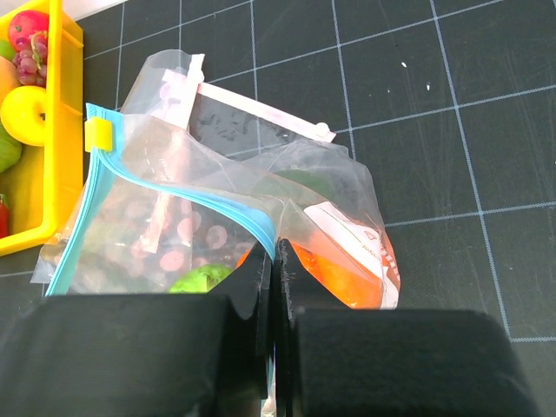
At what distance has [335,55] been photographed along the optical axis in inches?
15.24

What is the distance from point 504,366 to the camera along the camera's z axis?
0.102 feet

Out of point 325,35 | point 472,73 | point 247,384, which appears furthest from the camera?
point 325,35

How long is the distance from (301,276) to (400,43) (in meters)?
0.36

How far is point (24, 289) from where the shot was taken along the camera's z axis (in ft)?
1.47

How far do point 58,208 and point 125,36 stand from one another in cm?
28.1

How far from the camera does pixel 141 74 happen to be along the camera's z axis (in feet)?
1.51

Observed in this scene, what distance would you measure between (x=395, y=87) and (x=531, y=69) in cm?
12.2

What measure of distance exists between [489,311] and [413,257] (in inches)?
2.89

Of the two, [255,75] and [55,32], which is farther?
[55,32]

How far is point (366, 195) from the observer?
1.093 feet

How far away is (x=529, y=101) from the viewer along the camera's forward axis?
1.027 feet

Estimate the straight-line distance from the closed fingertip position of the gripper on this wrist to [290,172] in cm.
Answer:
21.6

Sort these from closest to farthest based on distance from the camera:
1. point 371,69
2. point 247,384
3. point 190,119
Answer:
point 247,384
point 371,69
point 190,119

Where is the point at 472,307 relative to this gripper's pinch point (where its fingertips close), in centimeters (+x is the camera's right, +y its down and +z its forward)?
(16.8, 6.7, 14.0)

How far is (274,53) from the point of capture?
414 millimetres

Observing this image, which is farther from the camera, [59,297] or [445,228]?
[445,228]

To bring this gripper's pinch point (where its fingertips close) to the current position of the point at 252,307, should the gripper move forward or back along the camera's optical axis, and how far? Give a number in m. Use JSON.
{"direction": "back", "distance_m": 0.077}

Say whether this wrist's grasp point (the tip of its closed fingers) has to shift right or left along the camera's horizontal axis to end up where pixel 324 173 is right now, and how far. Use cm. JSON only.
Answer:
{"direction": "right", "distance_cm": 4.8}

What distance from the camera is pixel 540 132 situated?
0.30 meters

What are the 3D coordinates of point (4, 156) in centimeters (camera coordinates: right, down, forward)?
(-38.5, -7.2, 47.2)

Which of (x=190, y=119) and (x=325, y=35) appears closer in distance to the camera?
(x=325, y=35)

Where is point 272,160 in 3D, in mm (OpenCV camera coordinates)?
(-8, -52, 374)

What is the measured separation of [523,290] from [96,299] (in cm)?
33.7

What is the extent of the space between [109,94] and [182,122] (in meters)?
0.15

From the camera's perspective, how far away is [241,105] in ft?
1.34

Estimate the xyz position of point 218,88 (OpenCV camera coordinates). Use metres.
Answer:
(-0.077, -0.150, 0.425)
